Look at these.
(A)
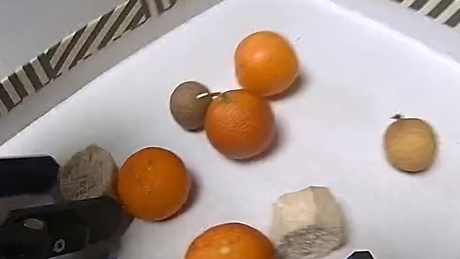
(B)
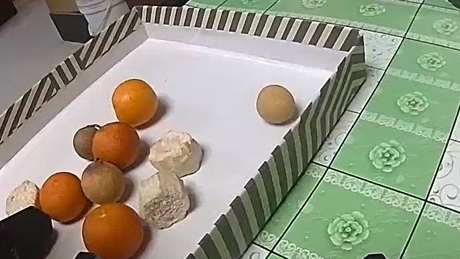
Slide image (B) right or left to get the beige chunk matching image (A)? Right.
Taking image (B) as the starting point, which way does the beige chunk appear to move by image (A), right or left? Right.
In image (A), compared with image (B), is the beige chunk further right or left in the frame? Right.
